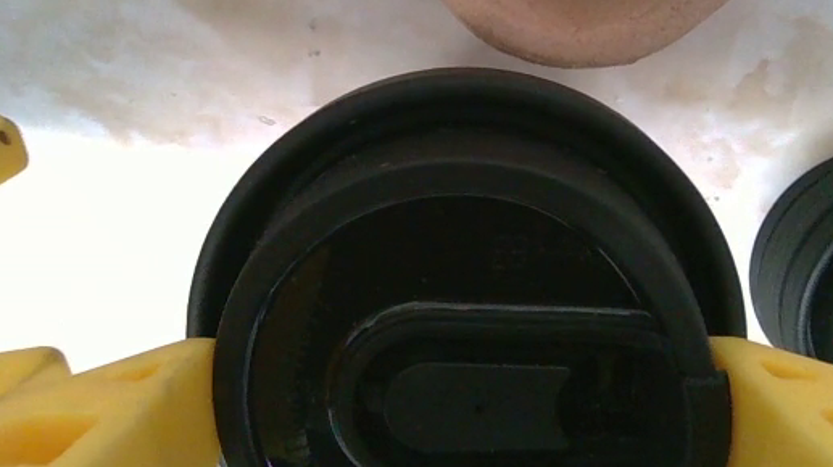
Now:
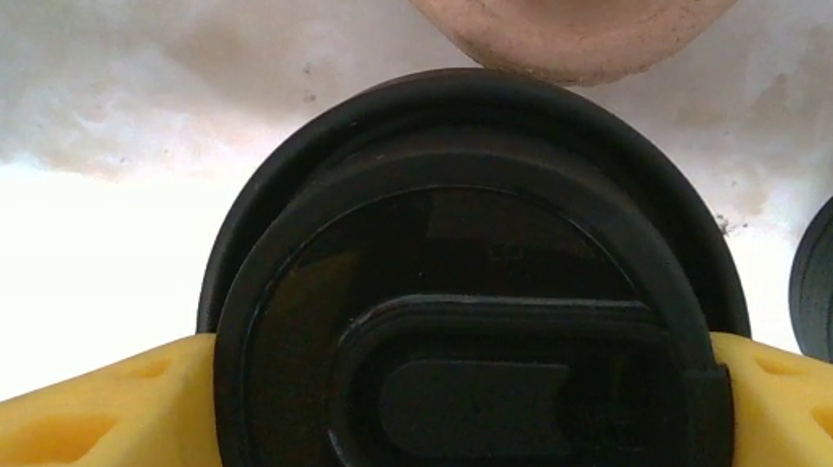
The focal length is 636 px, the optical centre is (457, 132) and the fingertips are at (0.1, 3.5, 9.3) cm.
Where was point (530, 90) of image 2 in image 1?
[533, 91]
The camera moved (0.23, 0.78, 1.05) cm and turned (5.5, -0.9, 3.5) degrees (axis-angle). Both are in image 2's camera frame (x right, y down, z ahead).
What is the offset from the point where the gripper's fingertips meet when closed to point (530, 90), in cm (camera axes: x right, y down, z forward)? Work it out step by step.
In image 1: (533, 91)
Lens distortion: small
With the camera's turn undone = (533, 91) rotated by (-5.5, 0.9, -3.5) degrees = (542, 147)
Parallax in y = 147 - 90 = 57 px
Pixels from centre = 147 - 132 = 15 px
Depth = (focal length * move down - pixels from centre * move ahead) / parallax = (636 * 0.78 - 15 * 1.05) / 57 = (496.08 - 15.75) / 57 = 480.33 / 57 = 8.4 cm
Right of the camera = (x - centre x) * depth / focal length = (530 - 457) * 8.4 / 636 = 1.0 cm
Down from the camera = (y - centre y) * depth / focal length = (90 - 132) * 8.4 / 636 = -0.6 cm
Offset = (right, down, depth) - fingertips = (1.0, -0.6, 8.4) - (0.1, 3.5, 9.3) = (0.9, -4.1, -0.9) cm
Would the fingertips close on that exact spot? no
